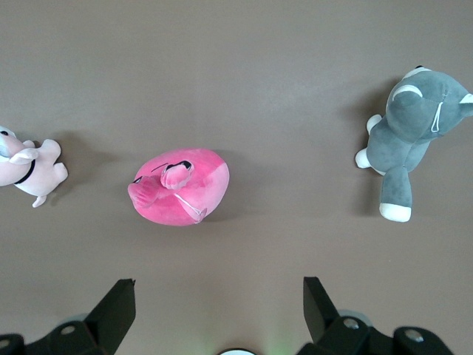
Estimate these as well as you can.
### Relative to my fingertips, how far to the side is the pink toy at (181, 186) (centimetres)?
left by 7.6cm

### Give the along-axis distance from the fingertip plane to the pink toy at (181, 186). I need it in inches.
11.5in

